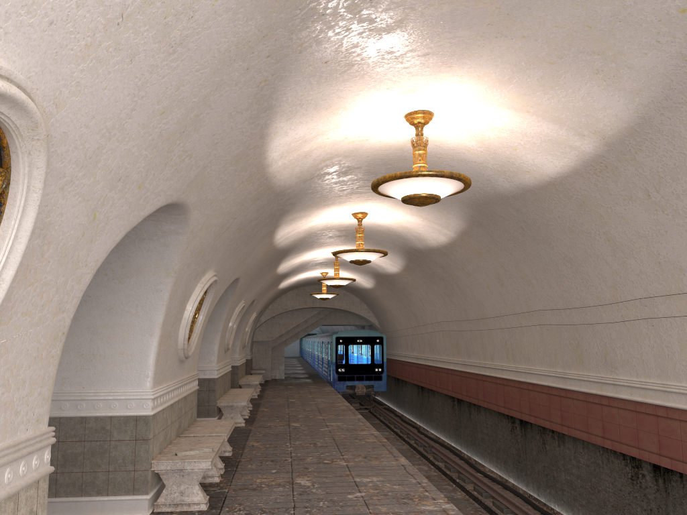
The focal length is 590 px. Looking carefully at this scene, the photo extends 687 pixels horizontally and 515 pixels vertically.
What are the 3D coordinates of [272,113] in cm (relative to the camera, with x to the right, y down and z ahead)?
(-58, -116, 481)

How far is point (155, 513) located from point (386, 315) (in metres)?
16.9

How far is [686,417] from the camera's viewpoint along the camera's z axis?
628 cm

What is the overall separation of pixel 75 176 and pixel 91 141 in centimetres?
19

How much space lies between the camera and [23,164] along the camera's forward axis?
2.30 metres

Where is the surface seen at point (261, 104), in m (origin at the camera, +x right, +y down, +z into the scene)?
(-0.62, -1.15, 4.49)

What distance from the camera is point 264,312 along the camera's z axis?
2468 centimetres

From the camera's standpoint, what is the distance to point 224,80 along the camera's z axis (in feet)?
12.1

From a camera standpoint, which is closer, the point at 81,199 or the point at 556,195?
the point at 81,199

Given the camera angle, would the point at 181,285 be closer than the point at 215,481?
Yes

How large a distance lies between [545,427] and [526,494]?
1.45 m

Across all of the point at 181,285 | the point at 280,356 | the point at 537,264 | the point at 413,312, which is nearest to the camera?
the point at 181,285

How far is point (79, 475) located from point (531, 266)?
6619 mm

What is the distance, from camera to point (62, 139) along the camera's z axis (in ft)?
8.57

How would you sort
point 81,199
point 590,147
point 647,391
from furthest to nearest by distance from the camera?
point 647,391
point 590,147
point 81,199

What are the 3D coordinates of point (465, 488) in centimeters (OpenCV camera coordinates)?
(230, 434, 1117)

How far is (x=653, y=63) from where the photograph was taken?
4.37m

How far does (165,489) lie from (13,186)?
15.3 feet

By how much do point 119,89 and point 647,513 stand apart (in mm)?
7443

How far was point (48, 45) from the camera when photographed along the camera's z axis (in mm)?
2164

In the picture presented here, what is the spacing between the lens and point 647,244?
6259 millimetres

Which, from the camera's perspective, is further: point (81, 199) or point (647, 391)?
point (647, 391)

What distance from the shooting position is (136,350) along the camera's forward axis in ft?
20.2
